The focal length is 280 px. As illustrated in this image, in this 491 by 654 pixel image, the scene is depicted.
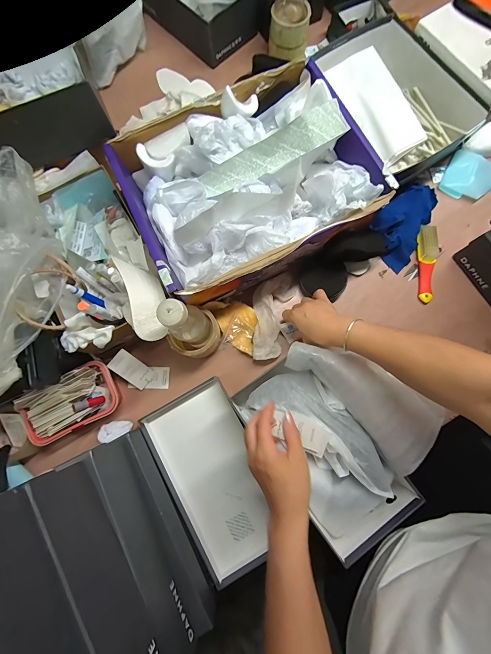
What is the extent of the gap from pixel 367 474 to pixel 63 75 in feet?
2.660

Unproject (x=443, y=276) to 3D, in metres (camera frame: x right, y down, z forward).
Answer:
(0.402, -0.102, 0.577)

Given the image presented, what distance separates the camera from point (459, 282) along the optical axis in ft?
1.915

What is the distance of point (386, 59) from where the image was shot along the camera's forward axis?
2.033 ft

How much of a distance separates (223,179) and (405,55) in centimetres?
50.0

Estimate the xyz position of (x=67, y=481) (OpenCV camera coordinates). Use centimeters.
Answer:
(-19.8, 17.2, 31.5)

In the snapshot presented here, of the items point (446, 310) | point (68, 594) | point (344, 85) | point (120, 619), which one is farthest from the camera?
point (344, 85)

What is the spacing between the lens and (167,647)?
12.66 inches

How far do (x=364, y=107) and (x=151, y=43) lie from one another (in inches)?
20.95

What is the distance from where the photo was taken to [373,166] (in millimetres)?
471

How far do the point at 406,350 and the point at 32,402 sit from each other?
24.47 inches

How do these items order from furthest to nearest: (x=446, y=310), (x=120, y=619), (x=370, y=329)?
(x=446, y=310), (x=370, y=329), (x=120, y=619)

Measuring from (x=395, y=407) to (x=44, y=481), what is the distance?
1.534ft

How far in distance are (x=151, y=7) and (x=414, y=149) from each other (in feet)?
2.356

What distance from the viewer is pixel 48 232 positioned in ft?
1.509

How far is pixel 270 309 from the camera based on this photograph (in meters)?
0.546

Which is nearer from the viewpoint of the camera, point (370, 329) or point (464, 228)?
point (370, 329)

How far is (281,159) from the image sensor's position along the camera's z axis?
18.20 inches

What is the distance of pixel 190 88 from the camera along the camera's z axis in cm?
66.6

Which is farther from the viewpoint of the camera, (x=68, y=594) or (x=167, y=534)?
(x=167, y=534)

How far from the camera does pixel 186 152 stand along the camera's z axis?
0.495 meters

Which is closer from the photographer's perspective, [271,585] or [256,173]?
[271,585]

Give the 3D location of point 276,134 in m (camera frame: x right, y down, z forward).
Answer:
(0.048, -0.302, 0.445)
